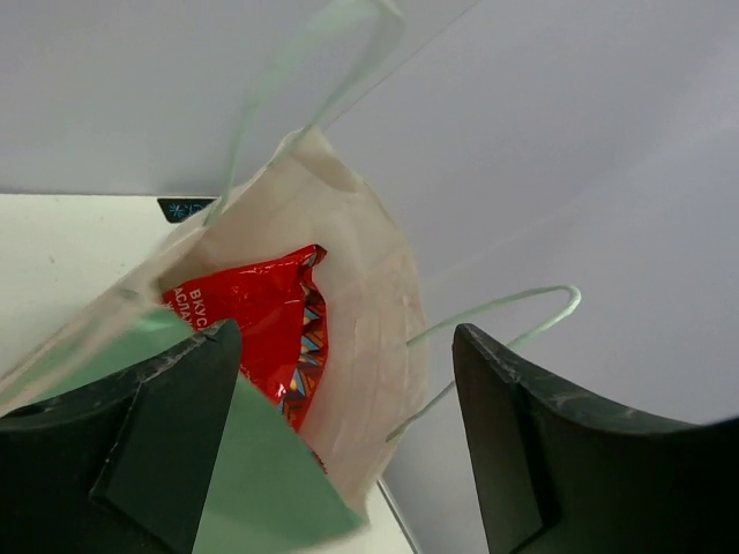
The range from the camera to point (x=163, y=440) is 0.10 m.
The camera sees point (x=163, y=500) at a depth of 0.10 m.
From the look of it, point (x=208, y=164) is 0.53 m from the camera.
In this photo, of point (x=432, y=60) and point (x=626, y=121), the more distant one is point (x=432, y=60).
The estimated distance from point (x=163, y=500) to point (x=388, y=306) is 0.22 m.
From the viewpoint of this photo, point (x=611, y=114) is 0.46 m away.
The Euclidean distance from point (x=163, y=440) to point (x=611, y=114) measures 0.51 m.
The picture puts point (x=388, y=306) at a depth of 0.30 m.
